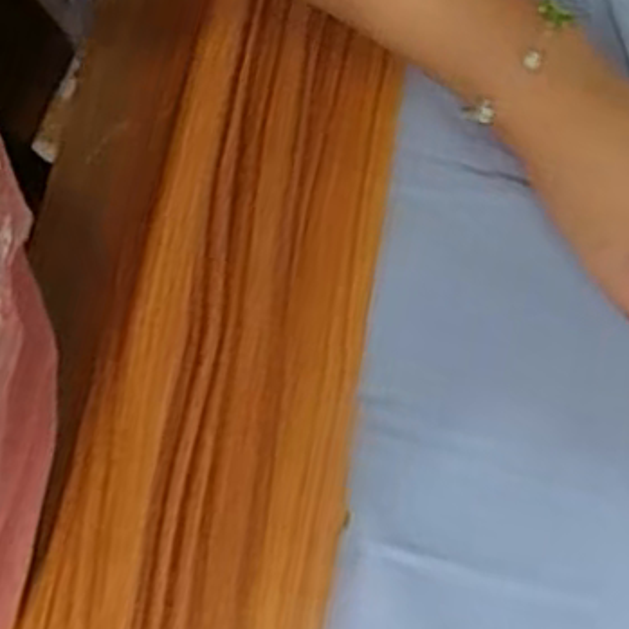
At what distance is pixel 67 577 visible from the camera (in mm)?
489

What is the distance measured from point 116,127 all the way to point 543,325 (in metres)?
0.220

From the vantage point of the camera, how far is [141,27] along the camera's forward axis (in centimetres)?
52.1

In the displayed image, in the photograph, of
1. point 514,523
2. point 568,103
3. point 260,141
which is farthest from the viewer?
point 260,141

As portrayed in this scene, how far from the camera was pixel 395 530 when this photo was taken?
456 mm

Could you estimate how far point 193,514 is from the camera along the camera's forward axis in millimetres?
483

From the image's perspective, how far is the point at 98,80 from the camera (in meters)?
0.532

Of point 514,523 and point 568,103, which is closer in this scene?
point 568,103

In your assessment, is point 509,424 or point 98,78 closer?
point 509,424

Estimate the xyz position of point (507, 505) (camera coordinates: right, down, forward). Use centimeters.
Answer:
(7.8, 7.7, 45.5)

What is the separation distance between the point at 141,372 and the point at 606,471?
205mm

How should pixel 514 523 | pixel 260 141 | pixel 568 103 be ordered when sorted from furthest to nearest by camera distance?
1. pixel 260 141
2. pixel 514 523
3. pixel 568 103

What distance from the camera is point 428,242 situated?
48.1cm

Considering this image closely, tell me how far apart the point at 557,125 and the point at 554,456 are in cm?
14.2

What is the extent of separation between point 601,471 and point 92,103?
0.287 metres

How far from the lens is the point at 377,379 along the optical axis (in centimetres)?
47.6

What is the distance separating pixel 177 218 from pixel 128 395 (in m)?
0.080

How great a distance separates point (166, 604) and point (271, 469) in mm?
65

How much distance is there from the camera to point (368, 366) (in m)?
0.479

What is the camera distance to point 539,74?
38.8 centimetres

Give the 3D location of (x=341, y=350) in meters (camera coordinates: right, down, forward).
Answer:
(0.012, 0.015, 0.483)

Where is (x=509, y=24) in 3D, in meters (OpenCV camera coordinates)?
(0.070, -0.105, 0.386)
